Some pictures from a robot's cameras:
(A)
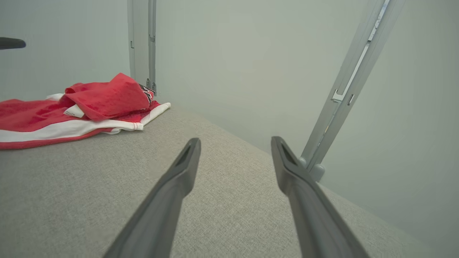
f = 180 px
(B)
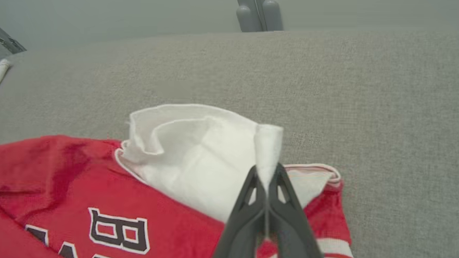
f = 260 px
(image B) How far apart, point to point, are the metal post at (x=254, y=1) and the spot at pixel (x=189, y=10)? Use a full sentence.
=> From the metal post at (x=254, y=1) to the spot at pixel (x=189, y=10) it is 18.4 centimeters.
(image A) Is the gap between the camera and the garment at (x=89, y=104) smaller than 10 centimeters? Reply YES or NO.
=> NO
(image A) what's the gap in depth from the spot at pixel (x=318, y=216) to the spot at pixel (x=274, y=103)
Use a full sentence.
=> Taking the spot at pixel (x=318, y=216) as the reference, the spot at pixel (x=274, y=103) is farther away by 61.2 centimeters.
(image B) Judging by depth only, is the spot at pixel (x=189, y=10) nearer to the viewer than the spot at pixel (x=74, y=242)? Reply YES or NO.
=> NO
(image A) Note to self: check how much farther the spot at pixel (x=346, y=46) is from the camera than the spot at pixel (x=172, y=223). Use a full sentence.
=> Subtracting the depth of the spot at pixel (x=172, y=223) from that of the spot at pixel (x=346, y=46) gives 42.8 centimeters.
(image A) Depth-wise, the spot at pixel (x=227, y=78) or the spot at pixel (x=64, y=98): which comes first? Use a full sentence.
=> Comparing how far the spot at pixel (x=227, y=78) and the spot at pixel (x=64, y=98) are from the camera, the nearer is the spot at pixel (x=64, y=98).
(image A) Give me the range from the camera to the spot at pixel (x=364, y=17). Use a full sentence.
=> Seen from the camera, the spot at pixel (x=364, y=17) lies at a depth of 45.4 centimeters.
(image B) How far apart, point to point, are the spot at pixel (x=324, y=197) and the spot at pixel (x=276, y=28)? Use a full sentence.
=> The distance of the spot at pixel (x=324, y=197) from the spot at pixel (x=276, y=28) is about 57.9 centimeters.
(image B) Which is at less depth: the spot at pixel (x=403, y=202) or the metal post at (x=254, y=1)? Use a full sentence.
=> Between the spot at pixel (x=403, y=202) and the metal post at (x=254, y=1), the lens is nearest to the spot at pixel (x=403, y=202).
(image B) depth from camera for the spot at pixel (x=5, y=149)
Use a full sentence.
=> The camera depth at the spot at pixel (x=5, y=149) is 25.5 centimeters.
